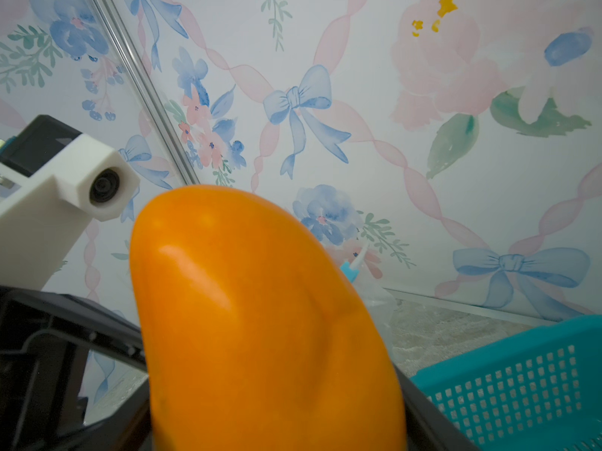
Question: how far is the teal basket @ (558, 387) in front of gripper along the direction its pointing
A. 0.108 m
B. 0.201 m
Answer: A

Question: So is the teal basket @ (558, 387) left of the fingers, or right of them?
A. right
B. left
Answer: A

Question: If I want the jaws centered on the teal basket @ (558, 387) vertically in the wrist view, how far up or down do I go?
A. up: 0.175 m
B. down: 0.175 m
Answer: B

